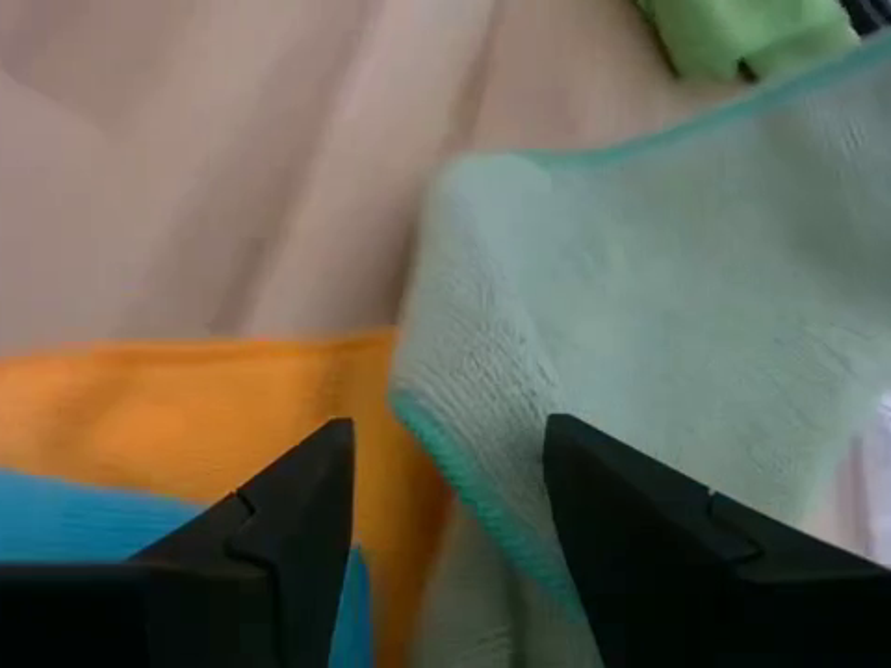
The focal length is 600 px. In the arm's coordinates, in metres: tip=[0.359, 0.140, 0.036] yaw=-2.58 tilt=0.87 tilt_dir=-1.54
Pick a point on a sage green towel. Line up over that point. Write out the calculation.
Sage green towel: pixel (435, 398)
Going straight down, the gripper lands at: (442, 440)
Gap right in the image: about -0.001 m
Gap up in the image: about 0.008 m
Image right, in the arm's axes = (cos(yaw), sin(yaw)) = (cos(-2.58), sin(-2.58)) = (-0.846, -0.533)
Image up, in the arm's axes = (-sin(yaw), cos(yaw)) = (0.533, -0.846)
Move = gap right * image right + gap up * image up = -0.001 * (-0.846, -0.533) + 0.008 * (0.533, -0.846) = (0.005, -0.006) m
New position = tip + move = (0.359, 0.140) + (0.005, -0.006) = (0.364, 0.134) m
Distance to move = sqrt(0.005^2 + (-0.006)^2) = 0.008 m
Lined up before moving (within 0.02 m)? 0.008 < 0.02, so yes
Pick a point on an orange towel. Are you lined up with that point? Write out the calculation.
Orange towel: pixel (167, 418)
Going straight down, the gripper lands at: (442, 440)
Gap right in the image: about -0.042 m
Gap up in the image: about 0.007 m
Image right, in the arm's axes = (cos(yaw), sin(yaw)) = (cos(-2.58), sin(-2.58)) = (-0.846, -0.533)
Image up, in the arm's axes = (-sin(yaw), cos(yaw)) = (0.533, -0.846)
Move = gap right * image right + gap up * image up = -0.042 * (-0.846, -0.533) + 0.007 * (0.533, -0.846) = (0.039, 0.016) m
New position = tip + move = (0.359, 0.140) + (0.039, 0.016) = (0.398, 0.156) m
Distance to move = sqrt(0.039^2 + 0.016^2) = 0.042 m
Lined up (within 0.02 m)? 0.042 >= 0.02, so no
